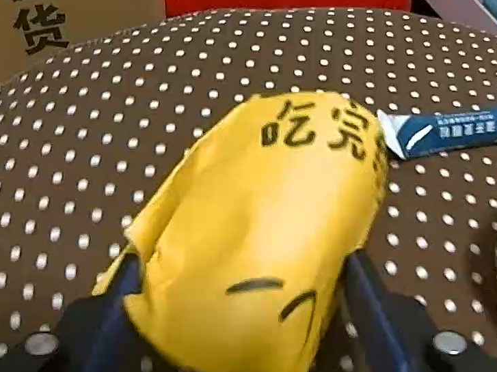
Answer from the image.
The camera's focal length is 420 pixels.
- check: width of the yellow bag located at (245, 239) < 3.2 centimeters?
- nope
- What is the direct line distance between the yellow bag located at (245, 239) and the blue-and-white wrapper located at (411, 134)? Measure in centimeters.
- roughly 10.4 centimeters
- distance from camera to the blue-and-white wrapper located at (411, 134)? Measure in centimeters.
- roughly 16.6 centimeters
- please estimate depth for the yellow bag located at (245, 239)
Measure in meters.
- roughly 0.095 meters
